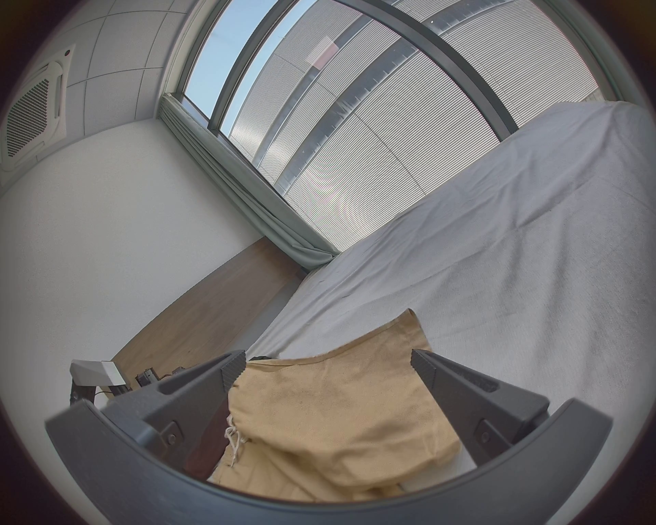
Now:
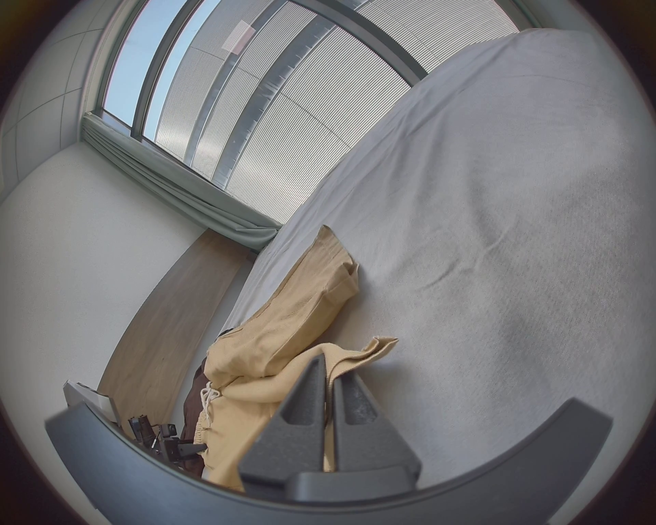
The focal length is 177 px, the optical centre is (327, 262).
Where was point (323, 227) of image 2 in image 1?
[408, 310]
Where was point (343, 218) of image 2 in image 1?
[434, 309]
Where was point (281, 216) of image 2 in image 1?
[338, 240]
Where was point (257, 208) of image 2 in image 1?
[317, 229]
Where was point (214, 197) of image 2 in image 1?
[277, 208]
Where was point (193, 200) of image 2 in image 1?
[257, 206]
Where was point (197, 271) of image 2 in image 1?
[245, 276]
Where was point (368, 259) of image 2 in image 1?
hidden
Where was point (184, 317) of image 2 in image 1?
[221, 317]
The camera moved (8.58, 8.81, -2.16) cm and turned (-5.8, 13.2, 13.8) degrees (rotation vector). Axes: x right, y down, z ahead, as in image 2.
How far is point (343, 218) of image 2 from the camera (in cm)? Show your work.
In image 1: (434, 309)
Lens distortion: too large to triangulate
Depth ≈ 30.6 cm
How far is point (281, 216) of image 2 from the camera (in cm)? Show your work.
In image 1: (338, 240)
Lens distortion: small
Corrected for the turn = (338, 240) rotated by (5.8, -13.2, -13.8) degrees = (289, 224)
Parallax in x = 289 - 281 = 8 px, too small to triangulate
Depth ≈ 126.0 cm
